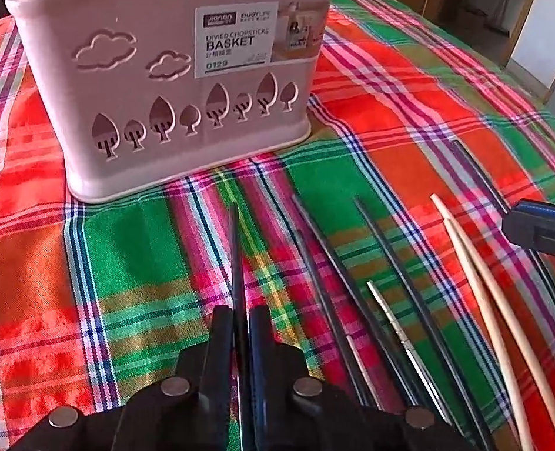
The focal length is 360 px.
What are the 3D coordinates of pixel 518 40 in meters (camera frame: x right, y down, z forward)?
(1.881, -1.377, 2.033)

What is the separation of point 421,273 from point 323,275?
0.051 m

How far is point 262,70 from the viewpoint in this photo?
0.164 m

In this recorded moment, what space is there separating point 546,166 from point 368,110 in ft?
0.555

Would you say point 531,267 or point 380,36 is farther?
point 380,36

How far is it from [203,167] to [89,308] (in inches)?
3.68

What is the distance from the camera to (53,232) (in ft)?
0.488

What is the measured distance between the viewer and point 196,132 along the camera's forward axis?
0.570ft

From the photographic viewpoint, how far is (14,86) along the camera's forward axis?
0.219 m

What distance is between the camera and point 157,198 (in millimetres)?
170

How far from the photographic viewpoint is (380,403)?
12.8cm

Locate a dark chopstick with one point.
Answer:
(234, 246)

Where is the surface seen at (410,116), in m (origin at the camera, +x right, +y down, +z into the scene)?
(0.098, -0.078, 0.242)

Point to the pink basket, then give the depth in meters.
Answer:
(164,75), 0.140 meters

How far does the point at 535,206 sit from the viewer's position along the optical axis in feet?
0.500

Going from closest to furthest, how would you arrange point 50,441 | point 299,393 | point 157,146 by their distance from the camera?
point 50,441
point 299,393
point 157,146

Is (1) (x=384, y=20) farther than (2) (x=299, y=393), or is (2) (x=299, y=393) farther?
(1) (x=384, y=20)

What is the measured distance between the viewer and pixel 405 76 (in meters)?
0.281

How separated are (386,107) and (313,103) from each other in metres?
0.054
